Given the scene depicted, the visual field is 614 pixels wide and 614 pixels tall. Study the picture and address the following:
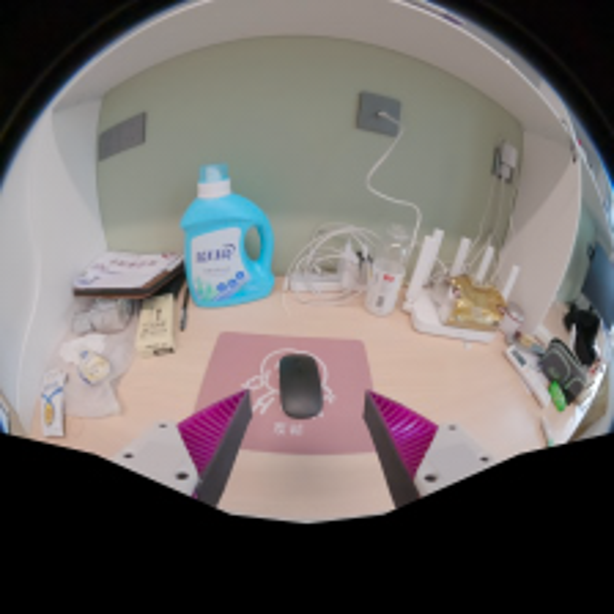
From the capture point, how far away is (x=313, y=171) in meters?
0.436

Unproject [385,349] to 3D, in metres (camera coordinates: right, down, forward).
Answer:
(0.141, 0.078, 0.415)

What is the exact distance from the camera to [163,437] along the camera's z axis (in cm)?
8.2

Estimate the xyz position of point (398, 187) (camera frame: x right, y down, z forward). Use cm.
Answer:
(20.1, -26.0, 45.4)

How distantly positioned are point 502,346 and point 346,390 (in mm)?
424

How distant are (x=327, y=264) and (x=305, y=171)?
21.9 centimetres

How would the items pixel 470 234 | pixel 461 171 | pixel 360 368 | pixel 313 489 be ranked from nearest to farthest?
pixel 313 489, pixel 360 368, pixel 461 171, pixel 470 234

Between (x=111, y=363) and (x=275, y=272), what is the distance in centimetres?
42.3

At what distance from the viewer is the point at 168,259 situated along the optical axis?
1.622 feet

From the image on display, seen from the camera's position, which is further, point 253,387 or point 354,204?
point 354,204

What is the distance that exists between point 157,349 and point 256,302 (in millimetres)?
225

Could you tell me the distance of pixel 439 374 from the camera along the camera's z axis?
1.216ft

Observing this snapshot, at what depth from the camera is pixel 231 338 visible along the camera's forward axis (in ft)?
1.346

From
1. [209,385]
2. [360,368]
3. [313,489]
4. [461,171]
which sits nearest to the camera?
[313,489]

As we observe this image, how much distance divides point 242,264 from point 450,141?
0.546 m

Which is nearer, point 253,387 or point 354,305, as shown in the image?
point 253,387

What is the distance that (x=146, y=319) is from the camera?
38.0 cm

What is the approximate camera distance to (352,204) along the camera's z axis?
48.1 cm

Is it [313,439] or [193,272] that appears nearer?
[313,439]

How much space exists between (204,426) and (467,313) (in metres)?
0.485

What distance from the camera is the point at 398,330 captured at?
1.505ft

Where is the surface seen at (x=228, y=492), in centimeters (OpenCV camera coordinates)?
(-9.4, 22.2, 20.8)

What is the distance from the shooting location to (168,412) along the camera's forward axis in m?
0.281
